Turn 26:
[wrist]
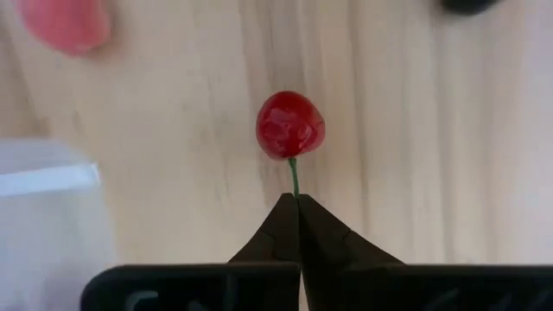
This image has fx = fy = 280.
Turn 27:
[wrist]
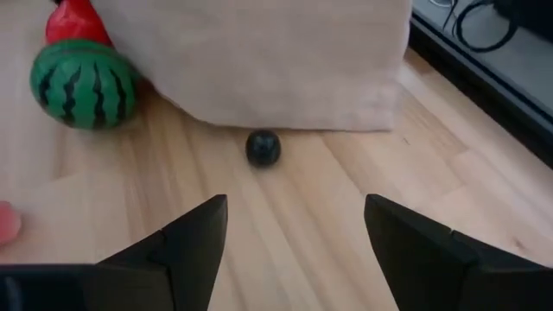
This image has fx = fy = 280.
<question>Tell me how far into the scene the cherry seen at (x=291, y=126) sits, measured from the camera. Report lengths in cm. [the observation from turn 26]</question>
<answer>11.6</answer>
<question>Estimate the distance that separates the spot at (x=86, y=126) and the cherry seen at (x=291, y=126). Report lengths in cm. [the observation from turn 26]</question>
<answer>10.8</answer>
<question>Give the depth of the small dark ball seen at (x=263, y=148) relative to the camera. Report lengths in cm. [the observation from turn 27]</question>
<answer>18.9</answer>
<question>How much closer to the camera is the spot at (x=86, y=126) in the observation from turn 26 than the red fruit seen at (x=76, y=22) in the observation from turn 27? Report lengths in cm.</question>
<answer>6.0</answer>
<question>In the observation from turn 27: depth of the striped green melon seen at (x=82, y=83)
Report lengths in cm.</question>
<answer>17.3</answer>
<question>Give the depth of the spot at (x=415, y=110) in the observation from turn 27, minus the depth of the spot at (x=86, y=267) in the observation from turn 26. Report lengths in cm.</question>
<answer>7.1</answer>
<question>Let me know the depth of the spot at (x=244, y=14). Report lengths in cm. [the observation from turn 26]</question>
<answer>12.7</answer>
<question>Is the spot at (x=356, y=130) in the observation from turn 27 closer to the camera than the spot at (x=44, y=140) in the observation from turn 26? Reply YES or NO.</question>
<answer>NO.</answer>
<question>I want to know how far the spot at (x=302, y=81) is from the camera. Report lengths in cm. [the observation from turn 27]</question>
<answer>18.3</answer>
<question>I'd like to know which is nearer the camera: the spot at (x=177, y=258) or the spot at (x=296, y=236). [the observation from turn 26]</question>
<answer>spot at (x=296, y=236)</answer>
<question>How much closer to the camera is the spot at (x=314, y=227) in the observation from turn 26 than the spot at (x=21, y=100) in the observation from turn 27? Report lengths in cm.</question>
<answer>15.4</answer>
